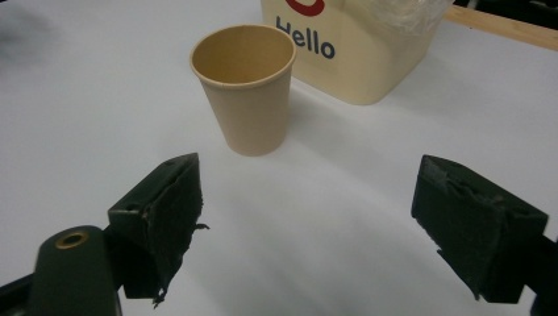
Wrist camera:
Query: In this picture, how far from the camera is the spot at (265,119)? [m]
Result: around 0.201m
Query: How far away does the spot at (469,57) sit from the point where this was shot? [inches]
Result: around 12.2in
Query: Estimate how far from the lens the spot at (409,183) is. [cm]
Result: around 21.6cm
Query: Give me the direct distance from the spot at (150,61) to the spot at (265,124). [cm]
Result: around 21.1cm
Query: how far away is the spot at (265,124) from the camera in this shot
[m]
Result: around 0.206m
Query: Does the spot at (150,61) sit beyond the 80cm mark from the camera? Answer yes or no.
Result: no
